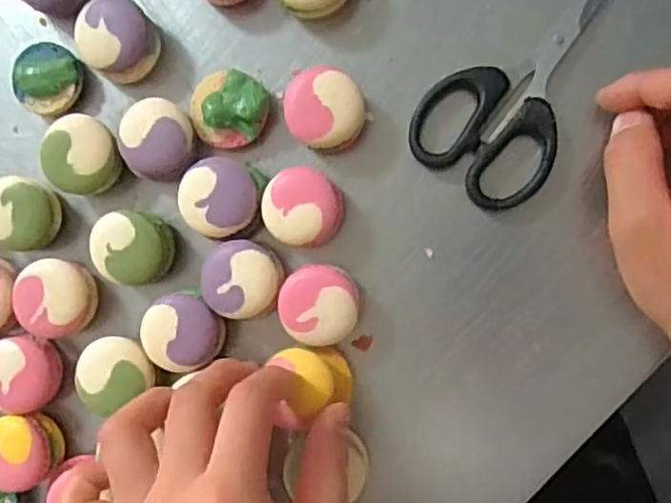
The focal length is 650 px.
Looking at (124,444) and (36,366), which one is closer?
(124,444)

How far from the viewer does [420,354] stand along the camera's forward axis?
316mm

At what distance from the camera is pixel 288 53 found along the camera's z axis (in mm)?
323

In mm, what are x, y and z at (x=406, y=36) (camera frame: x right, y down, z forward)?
(34, -103, 312)

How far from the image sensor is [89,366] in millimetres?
313

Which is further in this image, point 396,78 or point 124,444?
point 396,78

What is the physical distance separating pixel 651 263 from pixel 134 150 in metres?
0.23

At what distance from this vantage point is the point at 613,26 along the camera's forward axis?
0.964 feet

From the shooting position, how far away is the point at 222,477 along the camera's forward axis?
23.1 cm

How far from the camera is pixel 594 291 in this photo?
0.30 m

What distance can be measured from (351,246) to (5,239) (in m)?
0.17

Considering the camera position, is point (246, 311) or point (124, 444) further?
point (246, 311)

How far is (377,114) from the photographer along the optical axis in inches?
12.36

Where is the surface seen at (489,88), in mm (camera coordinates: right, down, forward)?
(71, -75, 298)

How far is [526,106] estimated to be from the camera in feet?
0.97

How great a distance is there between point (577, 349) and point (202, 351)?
0.571ft

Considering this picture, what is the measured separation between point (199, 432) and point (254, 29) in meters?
0.20

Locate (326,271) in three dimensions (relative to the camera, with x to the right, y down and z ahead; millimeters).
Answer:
(-4, 9, 301)

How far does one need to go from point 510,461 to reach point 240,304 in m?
0.15

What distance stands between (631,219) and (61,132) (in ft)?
0.85

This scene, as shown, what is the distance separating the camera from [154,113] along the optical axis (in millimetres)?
311
